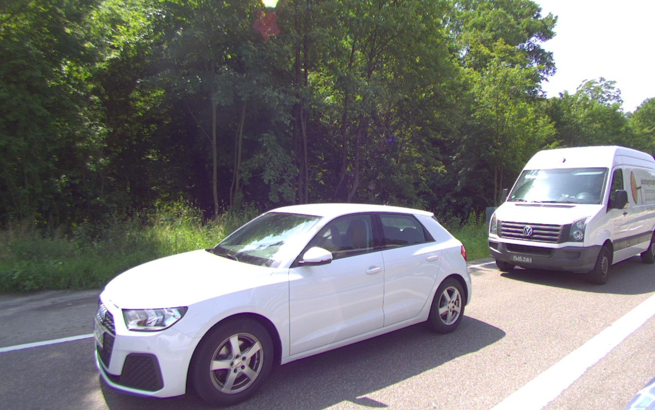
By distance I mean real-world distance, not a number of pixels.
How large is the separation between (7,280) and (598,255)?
9.60 m

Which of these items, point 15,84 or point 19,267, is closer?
point 19,267

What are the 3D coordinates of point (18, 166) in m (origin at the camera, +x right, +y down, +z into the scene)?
(-7.82, -0.94, 10.15)

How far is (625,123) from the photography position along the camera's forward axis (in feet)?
150

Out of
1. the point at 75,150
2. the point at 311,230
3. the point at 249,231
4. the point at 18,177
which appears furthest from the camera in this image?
the point at 75,150

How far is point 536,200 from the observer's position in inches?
306

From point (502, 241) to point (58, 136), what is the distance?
1098 cm

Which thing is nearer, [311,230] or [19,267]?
[311,230]

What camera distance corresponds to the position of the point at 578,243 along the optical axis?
6681mm

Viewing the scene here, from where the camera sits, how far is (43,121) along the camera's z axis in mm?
10193

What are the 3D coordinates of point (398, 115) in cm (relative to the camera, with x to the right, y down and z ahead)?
(409, -495, 2276)

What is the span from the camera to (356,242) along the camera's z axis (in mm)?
4328

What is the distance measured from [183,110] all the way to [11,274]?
46.9ft

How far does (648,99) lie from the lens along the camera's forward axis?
52448mm

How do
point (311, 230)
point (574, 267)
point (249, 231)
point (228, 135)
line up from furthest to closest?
point (228, 135), point (574, 267), point (249, 231), point (311, 230)

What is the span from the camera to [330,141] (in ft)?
76.2

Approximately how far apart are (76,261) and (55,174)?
234 inches

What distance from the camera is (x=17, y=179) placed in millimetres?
10449

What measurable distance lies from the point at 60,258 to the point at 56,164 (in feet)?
18.5

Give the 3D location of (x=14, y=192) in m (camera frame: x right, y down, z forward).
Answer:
(-7.90, -0.31, 10.14)

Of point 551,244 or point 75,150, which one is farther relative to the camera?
point 75,150

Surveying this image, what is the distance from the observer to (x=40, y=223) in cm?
1189

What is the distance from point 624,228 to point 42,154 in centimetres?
1359
